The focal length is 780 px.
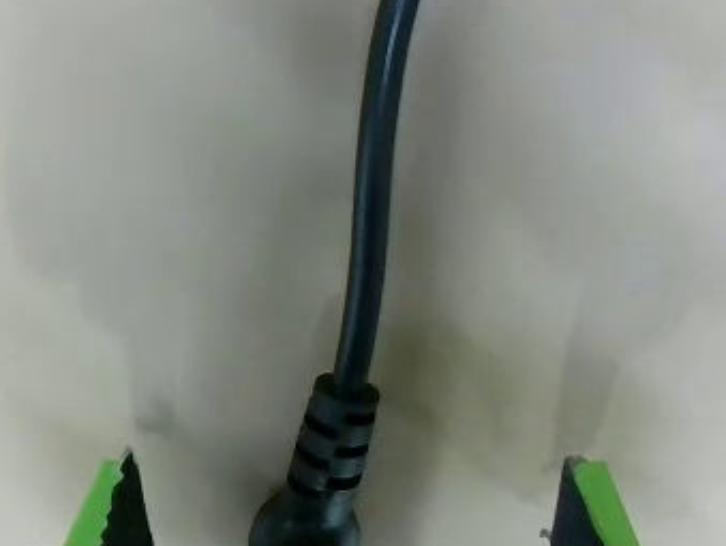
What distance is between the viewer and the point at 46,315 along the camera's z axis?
0.155 meters

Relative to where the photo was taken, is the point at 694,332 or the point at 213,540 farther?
the point at 213,540

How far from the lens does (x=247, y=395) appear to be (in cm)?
15.9

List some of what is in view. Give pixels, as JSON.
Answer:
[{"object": "long glossy black power cable", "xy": [371, 163]}]

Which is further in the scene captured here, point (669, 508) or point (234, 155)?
point (669, 508)

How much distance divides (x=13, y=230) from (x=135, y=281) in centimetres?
2.9

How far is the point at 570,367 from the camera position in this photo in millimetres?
154

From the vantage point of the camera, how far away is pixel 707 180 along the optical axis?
0.461 ft

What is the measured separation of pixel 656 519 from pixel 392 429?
0.066 m

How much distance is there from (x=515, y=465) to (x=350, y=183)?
7.0cm

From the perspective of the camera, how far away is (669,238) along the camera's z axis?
145mm

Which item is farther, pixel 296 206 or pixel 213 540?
pixel 213 540

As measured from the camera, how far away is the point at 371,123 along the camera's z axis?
13.4 centimetres

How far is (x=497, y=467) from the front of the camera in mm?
162

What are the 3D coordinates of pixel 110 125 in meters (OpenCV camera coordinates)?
(-0.049, -0.029, 0.142)

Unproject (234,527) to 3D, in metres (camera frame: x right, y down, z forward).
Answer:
(-0.029, 0.058, 0.170)

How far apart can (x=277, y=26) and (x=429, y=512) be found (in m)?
0.107

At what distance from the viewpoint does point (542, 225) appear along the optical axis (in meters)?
0.145
